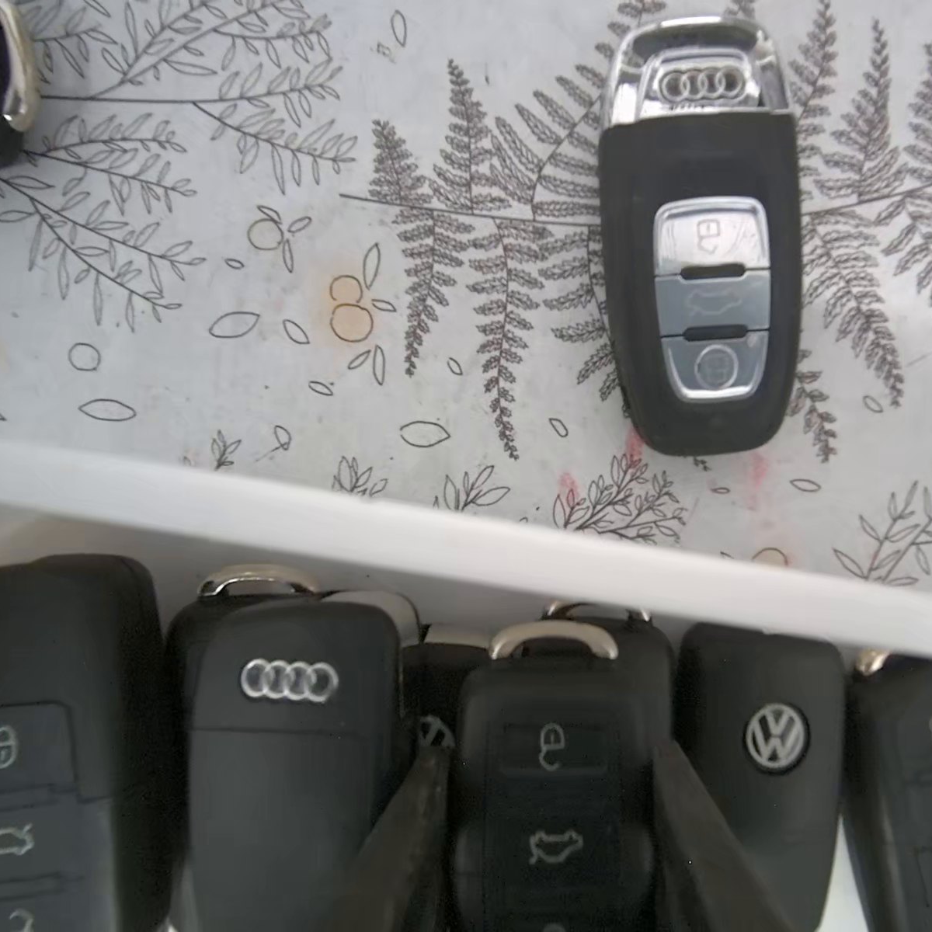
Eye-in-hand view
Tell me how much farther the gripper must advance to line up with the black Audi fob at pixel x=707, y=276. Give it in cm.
4.3 cm from the fingertips.
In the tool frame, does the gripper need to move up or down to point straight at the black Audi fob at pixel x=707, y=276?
It's up.
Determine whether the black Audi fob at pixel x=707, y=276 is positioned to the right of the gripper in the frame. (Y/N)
Y
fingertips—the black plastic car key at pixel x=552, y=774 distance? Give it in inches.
Something like 0.7 in.
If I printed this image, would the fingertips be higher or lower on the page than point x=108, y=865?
In the image, the fingertips appear higher than point x=108, y=865.
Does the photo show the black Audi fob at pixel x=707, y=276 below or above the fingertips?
The black Audi fob at pixel x=707, y=276 appears above the fingertips in the photo.
